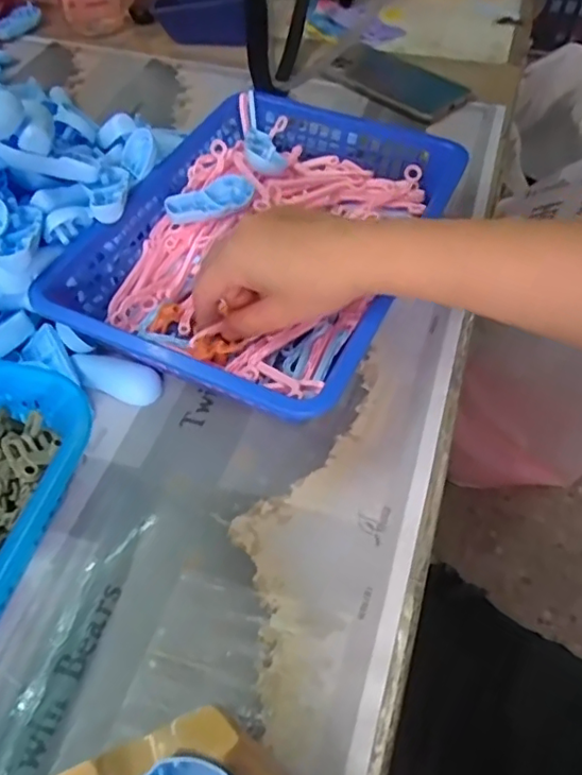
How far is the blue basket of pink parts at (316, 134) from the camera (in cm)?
46.5
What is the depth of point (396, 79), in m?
0.67
